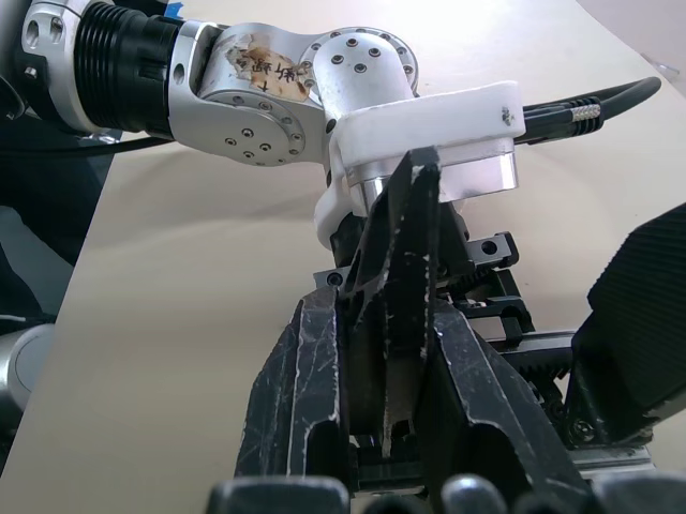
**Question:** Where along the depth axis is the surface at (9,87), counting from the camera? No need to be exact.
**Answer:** The depth is 18 centimetres.

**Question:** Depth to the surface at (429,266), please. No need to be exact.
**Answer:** It's roughly 6 centimetres from the lens.

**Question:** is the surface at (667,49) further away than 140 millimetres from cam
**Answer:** Yes

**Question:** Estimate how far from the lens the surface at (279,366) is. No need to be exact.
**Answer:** Its depth is about 7 centimetres.

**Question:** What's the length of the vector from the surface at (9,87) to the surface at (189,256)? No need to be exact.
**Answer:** I'd say 11 centimetres.

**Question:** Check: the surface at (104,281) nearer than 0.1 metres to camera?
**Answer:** No

